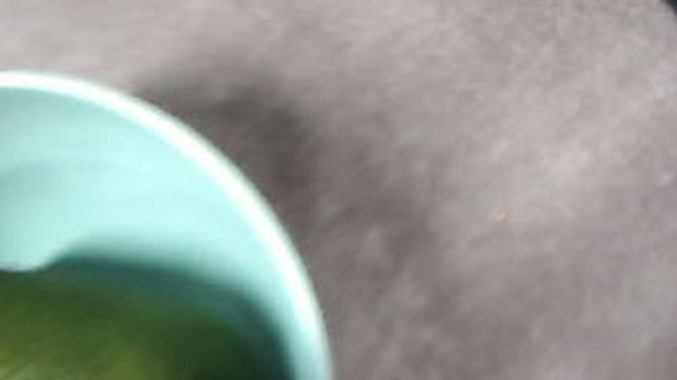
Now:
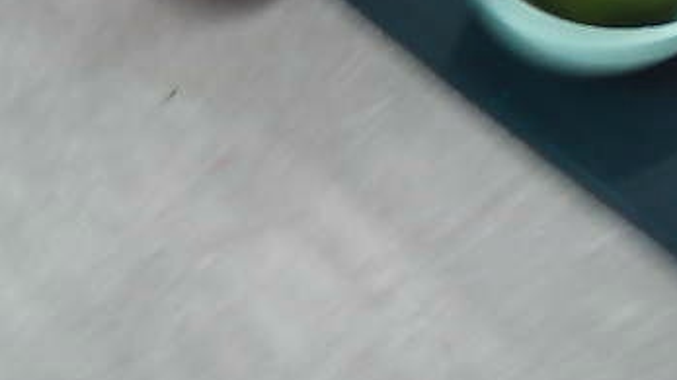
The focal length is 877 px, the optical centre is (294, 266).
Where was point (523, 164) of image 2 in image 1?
[663, 28]
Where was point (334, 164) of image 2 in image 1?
[300, 3]
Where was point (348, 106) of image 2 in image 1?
out of view
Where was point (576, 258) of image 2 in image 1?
out of view
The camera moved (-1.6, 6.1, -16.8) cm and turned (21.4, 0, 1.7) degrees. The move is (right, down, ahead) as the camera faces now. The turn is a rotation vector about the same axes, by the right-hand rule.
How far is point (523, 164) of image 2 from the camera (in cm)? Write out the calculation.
Match in image 1: (663, 28)
Lens distortion: small
Without the rotation = (663, 28) rotated by (-21.4, 0, -1.7) degrees = (649, 351)
Parallax in y = 351 - 164 = 187 px
Pixels from centre = 351 - 266 = 85 px
Depth = (focal length * move down - pixels from centre * move ahead) / parallax = (877 * 6.1 - 85 * (-16.8)) / 187 = (5349.7 - (-1428)) / 187 = 6777.7 / 187 = 36.2 cm
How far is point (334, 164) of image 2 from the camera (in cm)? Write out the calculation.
Match in image 1: (300, 3)
Lens distortion: small
Without the rotation = (300, 3) rotated by (-21.4, 0, -1.7) degrees = (297, 338)
Parallax in y = 338 - 164 = 174 px
Pixels from centre = 338 - 266 = 72 px
Depth = (focal length * move down - pixels from centre * move ahead) / parallax = (877 * 6.1 - 72 * (-16.8)) / 174 = (5349.7 - (-1209.6)) / 174 = 6559.3 / 174 = 37.7 cm
